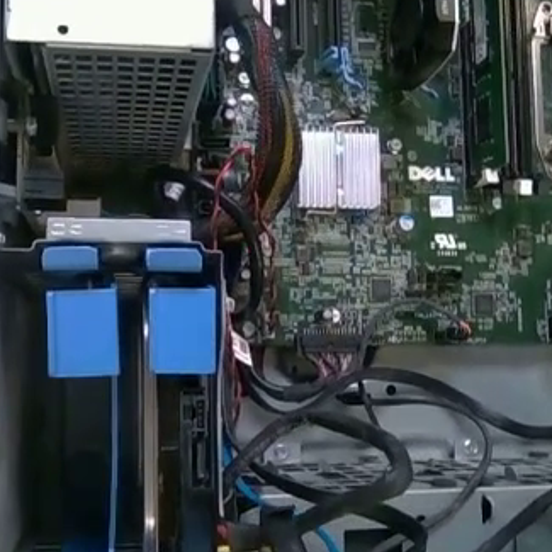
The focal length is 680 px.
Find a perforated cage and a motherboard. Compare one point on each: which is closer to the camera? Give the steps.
Perforated cage: pixel (128, 102), depth ≈ 23.9 cm
Motherboard: pixel (498, 179), depth ≈ 34.5 cm
Comparison: 23.9 < 34.5
Closer to the camera: perforated cage
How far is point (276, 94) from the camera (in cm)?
27.8
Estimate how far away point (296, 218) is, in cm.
34.8
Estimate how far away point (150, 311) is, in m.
0.203
